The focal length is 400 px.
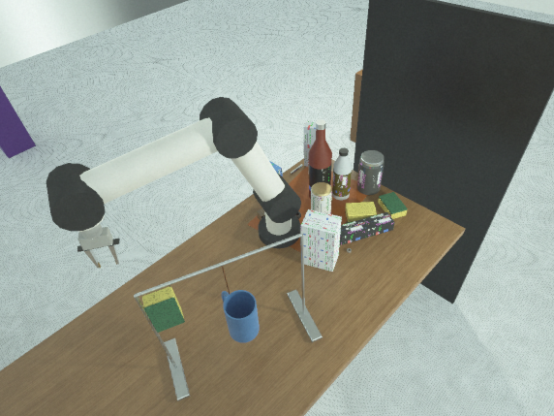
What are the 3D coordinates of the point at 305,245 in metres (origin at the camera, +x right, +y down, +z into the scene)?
(0.083, 0.108, 1.146)

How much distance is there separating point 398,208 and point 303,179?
0.363 m

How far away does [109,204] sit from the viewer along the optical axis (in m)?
2.645

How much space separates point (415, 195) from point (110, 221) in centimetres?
184.3

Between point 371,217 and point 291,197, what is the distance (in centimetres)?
30.4

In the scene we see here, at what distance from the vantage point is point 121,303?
1154 mm

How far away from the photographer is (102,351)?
1051mm

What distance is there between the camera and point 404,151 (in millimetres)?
1671

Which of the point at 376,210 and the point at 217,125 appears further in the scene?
the point at 376,210

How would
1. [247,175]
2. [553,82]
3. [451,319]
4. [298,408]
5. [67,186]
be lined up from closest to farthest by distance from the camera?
[67,186] < [298,408] < [247,175] < [553,82] < [451,319]

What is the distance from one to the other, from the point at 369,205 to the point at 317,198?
191 mm

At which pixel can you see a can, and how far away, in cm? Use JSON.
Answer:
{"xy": [321, 198], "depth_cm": 125.2}

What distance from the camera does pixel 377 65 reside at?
1.538m

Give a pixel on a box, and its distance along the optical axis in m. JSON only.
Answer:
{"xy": [366, 228], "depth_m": 1.246}

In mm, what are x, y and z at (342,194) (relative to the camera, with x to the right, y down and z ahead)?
(226, -47, 1377)

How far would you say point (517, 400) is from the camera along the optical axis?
64.56 inches

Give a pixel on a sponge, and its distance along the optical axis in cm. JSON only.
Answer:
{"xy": [392, 205], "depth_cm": 132.1}

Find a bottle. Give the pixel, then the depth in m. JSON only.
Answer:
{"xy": [342, 176], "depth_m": 1.319}

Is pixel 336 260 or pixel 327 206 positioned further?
pixel 327 206

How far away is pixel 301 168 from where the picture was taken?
1.535m

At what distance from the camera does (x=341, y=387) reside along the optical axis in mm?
1721
